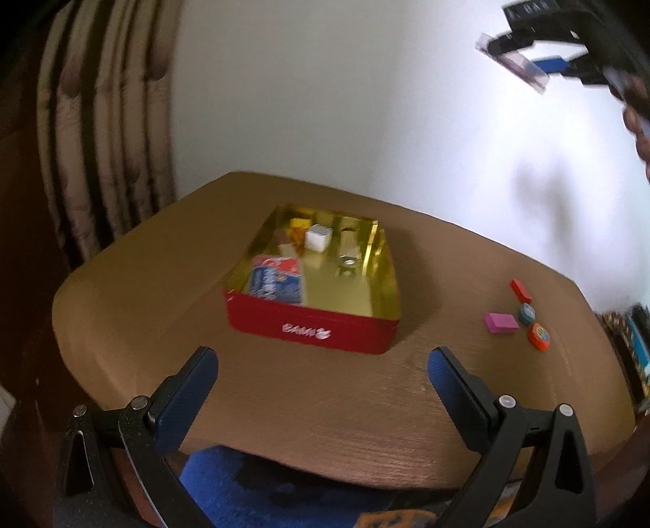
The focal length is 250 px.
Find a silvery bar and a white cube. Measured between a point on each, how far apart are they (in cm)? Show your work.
Silvery bar: at (349, 245), depth ≈ 38.2 cm
White cube: at (318, 239), depth ≈ 37.7 cm
Difference across the image ≈ 4.9 cm
Depth difference = 38.2 - 37.7 = 0.5 cm
Total distance = √(difference across the image² + depth difference²) = √(4.9² + 0.5²) = 4.9 cm
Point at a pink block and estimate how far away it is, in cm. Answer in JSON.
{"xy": [501, 322], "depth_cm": 29.8}
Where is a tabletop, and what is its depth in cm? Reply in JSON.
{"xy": [325, 406], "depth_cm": 20.0}
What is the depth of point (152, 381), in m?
0.181
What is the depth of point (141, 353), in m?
0.200
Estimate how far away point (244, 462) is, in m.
0.148
